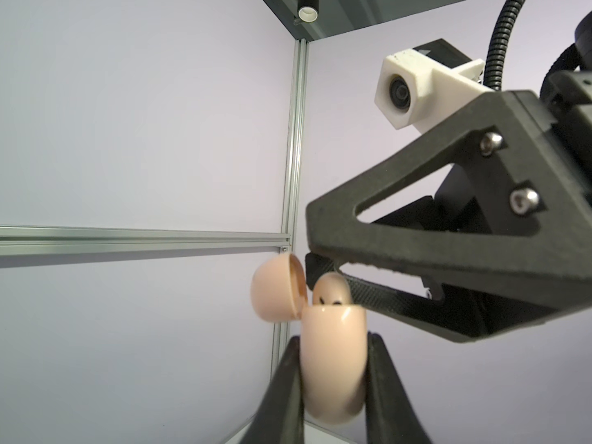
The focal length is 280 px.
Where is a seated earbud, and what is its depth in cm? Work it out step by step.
Pixel: (330, 292)
Edge pixels: (313, 288), (349, 287)
Size in the image = √((349 − 313)² + (288 − 287)²) = 36 px
Real size ≈ 1.2 cm
Depth = focal length × real size / size in the image = 280 × 1.2 / 36 = 9.3 cm
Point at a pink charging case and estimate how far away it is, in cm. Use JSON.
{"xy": [334, 371], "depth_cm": 7.5}
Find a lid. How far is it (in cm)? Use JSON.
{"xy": [274, 288], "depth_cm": 9.0}
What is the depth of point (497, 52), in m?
0.164
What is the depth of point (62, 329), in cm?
35.7
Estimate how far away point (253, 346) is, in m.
0.672
